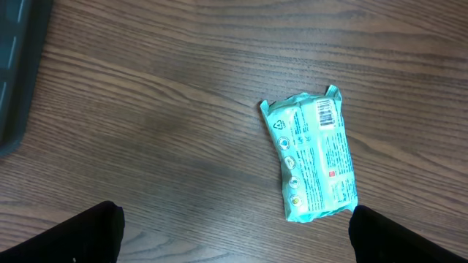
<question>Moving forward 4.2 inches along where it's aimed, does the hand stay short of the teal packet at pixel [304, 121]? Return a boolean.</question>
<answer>true</answer>
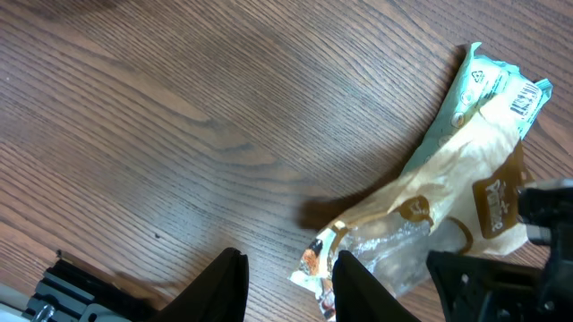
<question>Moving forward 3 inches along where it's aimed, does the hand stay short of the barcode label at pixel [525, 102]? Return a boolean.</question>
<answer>true</answer>
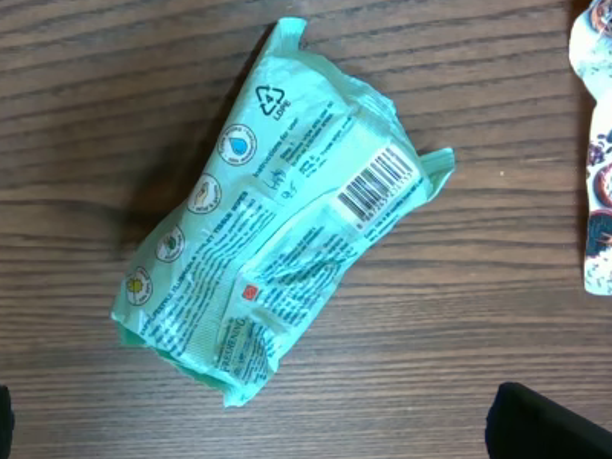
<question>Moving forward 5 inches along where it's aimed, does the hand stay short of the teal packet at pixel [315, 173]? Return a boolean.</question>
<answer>false</answer>
